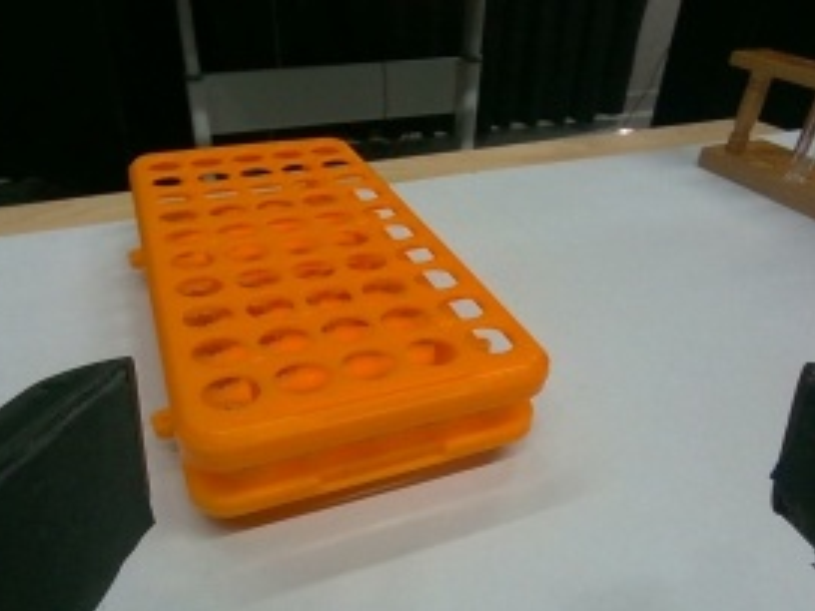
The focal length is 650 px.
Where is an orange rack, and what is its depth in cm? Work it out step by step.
Pixel: (325, 339)
Opposite edges: (160, 341), (502, 304)
Size in the image = sqrt((502 - 160)^2 + (341 - 304)^2) = 344 px
Physical size ≈ 12.5 cm
Distance = focal length * physical size / size in the image = 650 * 12.5 / 344 = 23.6 cm
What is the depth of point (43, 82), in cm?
153.1
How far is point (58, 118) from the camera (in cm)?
157.7
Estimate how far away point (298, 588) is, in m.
0.203
